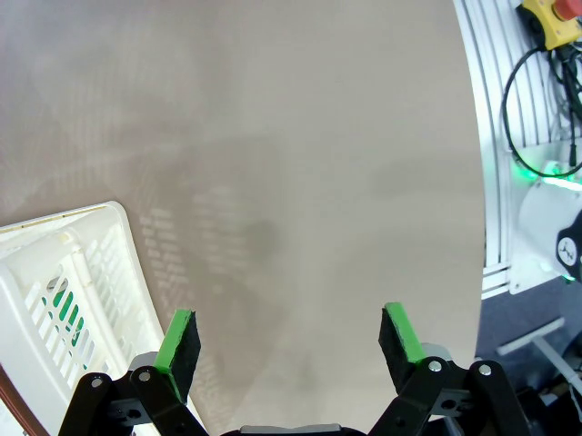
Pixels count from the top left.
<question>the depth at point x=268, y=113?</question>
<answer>26.6 centimeters.</answer>
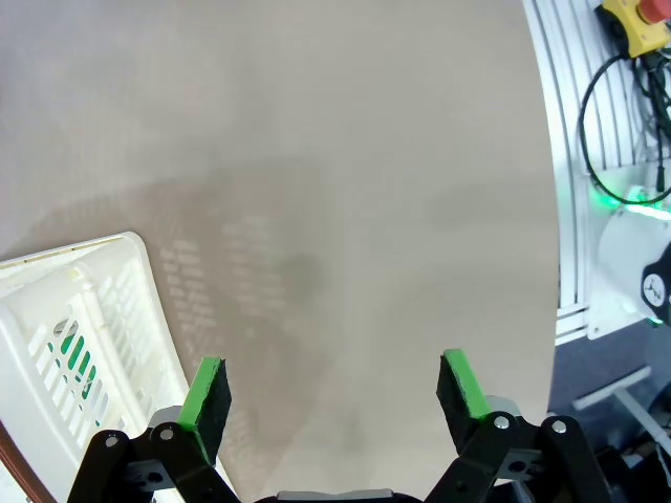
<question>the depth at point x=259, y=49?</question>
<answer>24.7 centimeters.</answer>
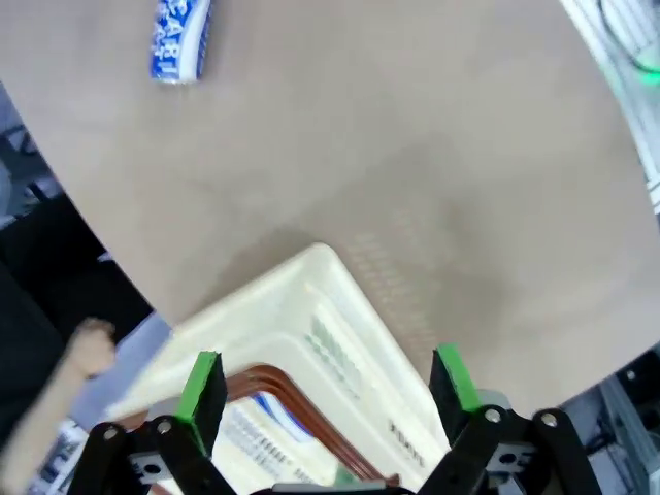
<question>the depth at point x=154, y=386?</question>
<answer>30.5 centimeters.</answer>
